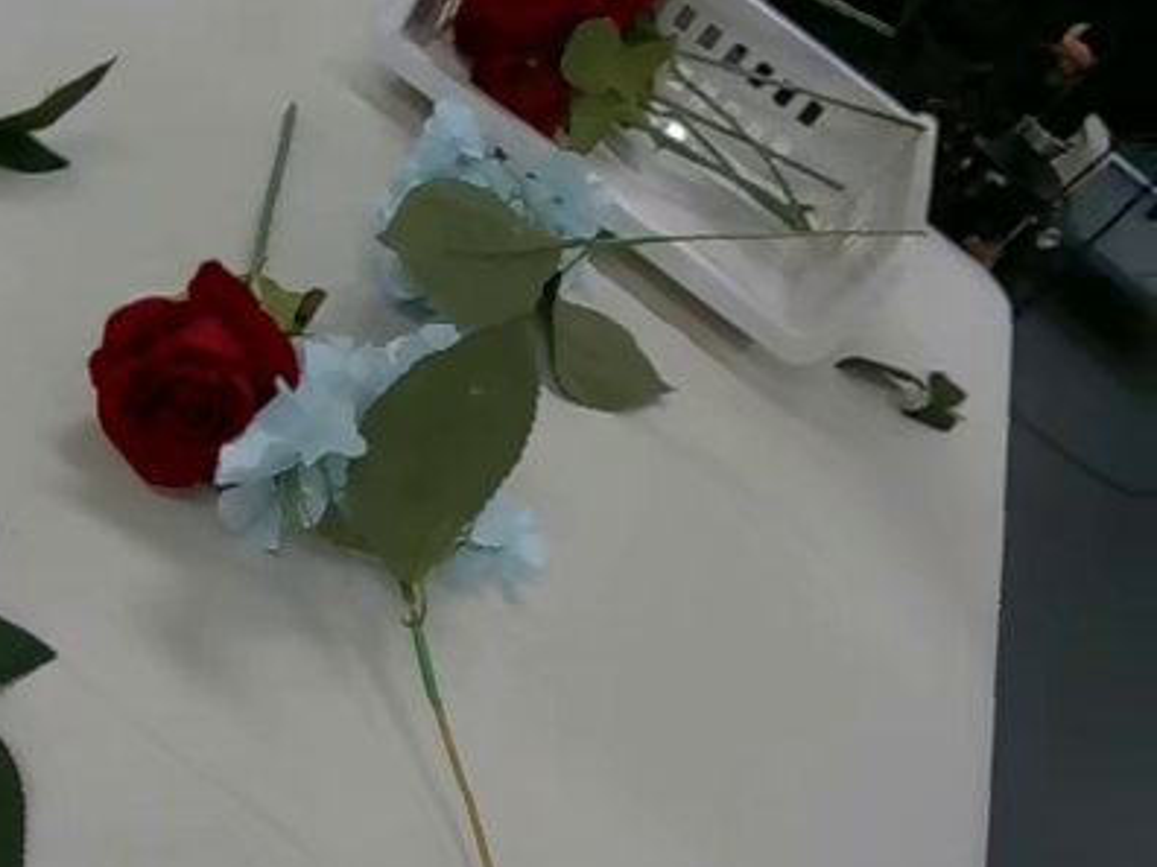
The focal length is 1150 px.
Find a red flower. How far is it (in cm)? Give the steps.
Location: (191, 366)
Opposite edges: (108, 439), (268, 316)
Size in the image = sqrt((268 - 108)**2 + (439 - 316)**2) = 202 px
Actual size ~ 8.0 cm
Depth = focal length * actual size / size in the image = 1150 * 8.0 / 202 = 45.5 cm
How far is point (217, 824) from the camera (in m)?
0.399
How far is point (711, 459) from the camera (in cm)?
67.6
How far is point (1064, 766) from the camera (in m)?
1.921
